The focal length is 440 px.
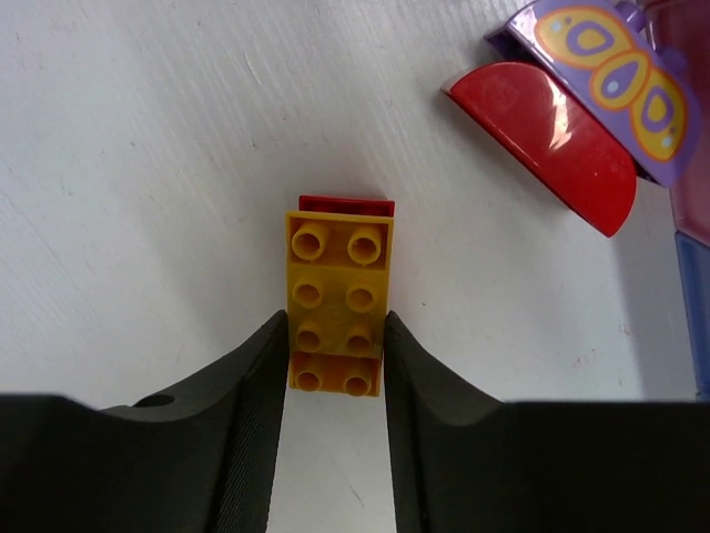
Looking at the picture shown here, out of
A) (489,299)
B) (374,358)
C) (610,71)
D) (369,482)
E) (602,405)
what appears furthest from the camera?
(369,482)

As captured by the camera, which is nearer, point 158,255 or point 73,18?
point 73,18

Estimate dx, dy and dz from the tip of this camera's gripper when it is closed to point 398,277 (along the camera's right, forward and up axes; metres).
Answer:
(0.023, 0.022, 0.015)

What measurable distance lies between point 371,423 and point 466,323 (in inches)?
2.67

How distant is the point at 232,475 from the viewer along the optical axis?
7.6 centimetres

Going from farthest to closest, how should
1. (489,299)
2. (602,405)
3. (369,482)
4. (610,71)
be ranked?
(369,482), (489,299), (610,71), (602,405)

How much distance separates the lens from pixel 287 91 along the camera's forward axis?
14.8cm

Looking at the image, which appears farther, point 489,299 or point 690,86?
point 489,299

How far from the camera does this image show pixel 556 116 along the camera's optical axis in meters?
0.11

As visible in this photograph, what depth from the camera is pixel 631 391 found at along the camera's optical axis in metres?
0.18

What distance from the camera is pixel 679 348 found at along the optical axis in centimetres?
17.2

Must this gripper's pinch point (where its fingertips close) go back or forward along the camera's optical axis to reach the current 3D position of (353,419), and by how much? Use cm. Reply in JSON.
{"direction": "forward", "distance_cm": 5.4}

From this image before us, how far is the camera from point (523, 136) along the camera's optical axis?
0.383ft

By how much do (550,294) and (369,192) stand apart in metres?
0.08

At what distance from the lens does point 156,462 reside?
5.2 centimetres

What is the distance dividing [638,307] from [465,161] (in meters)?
0.09

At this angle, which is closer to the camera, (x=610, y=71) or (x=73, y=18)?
(x=610, y=71)

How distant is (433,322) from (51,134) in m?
0.16

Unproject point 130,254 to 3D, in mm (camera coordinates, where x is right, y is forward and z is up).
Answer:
(-93, 179, 8)

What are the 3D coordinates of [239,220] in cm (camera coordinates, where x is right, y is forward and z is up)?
(-4.5, 16.9, 2.0)

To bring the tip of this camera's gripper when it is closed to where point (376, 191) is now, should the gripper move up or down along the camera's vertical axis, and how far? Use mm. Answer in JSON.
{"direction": "up", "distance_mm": 46}

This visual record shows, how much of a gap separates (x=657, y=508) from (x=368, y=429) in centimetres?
18.4

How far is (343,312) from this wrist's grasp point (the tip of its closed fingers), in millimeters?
15

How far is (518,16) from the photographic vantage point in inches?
4.17

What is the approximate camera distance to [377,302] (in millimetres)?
133

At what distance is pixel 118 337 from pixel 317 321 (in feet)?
0.38

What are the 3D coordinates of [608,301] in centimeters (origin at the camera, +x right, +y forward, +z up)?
(9.8, 16.7, -1.1)
